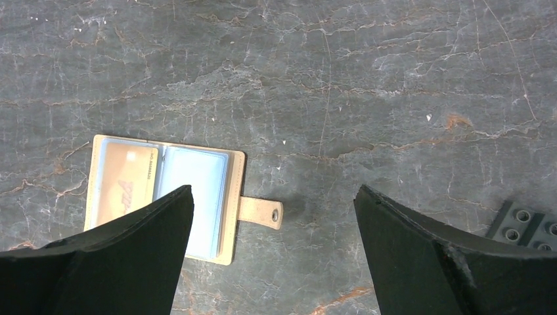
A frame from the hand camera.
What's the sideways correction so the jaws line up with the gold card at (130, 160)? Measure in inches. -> left 5.5 in
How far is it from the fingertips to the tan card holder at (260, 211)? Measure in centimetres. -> 10.7 cm
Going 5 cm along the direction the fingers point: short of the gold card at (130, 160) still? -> yes
